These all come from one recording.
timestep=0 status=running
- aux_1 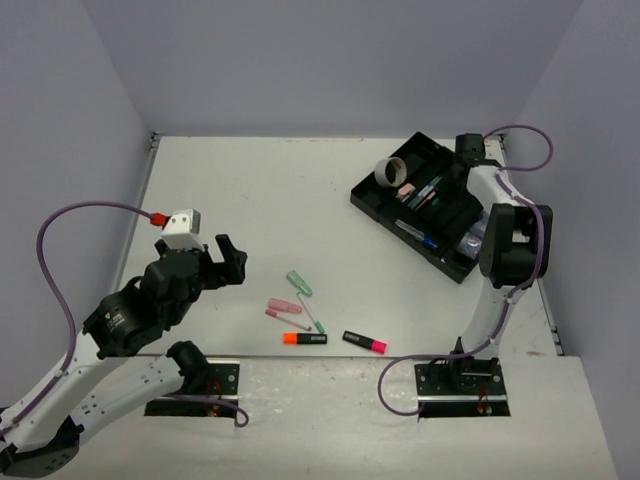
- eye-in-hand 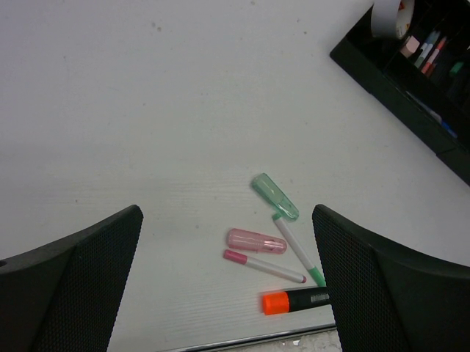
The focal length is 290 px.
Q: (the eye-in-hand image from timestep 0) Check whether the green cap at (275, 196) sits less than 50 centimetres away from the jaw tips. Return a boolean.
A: true
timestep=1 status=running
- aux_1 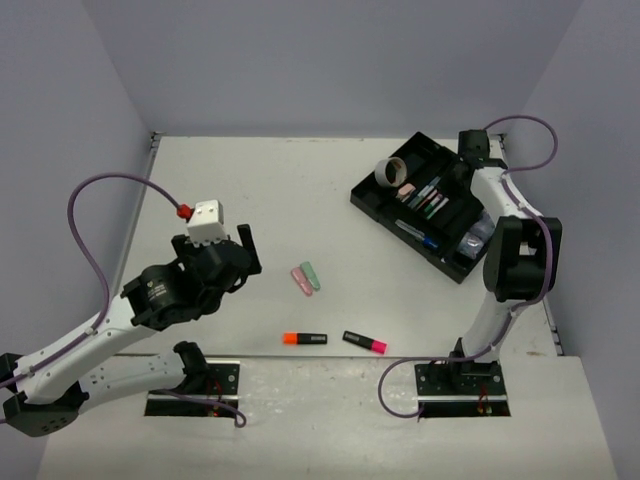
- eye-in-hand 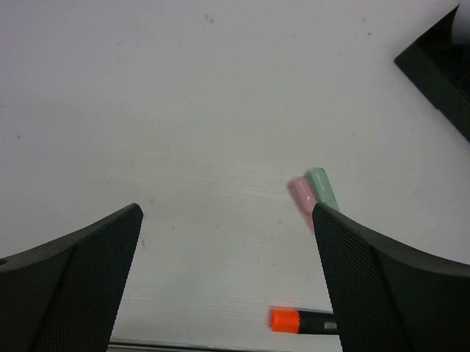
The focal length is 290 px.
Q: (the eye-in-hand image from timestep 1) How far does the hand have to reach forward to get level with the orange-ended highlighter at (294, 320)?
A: About 2.2 centimetres, forward only.
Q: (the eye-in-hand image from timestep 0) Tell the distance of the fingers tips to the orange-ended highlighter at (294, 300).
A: The orange-ended highlighter at (294, 300) is 28.2 centimetres away.
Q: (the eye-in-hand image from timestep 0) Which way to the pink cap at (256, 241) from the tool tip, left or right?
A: My answer: right.
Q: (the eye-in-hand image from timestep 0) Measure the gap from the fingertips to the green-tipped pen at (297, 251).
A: My estimate: 28.8 centimetres.
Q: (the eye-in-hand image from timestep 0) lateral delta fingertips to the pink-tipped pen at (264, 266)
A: Something like 4.3 centimetres to the right.
